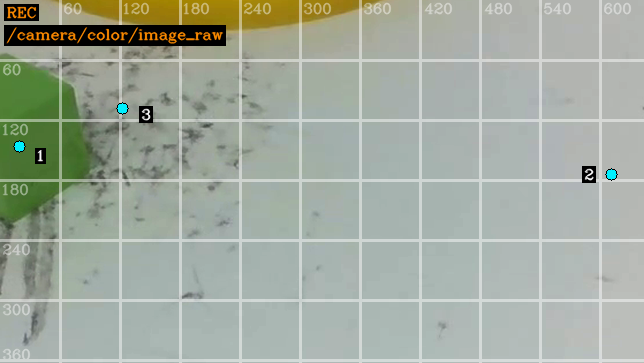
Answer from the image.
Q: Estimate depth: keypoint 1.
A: 321 millimeters
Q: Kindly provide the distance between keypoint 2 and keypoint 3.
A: 172 millimeters
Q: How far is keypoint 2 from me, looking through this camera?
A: 348 millimeters
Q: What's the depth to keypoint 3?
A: 381 millimeters
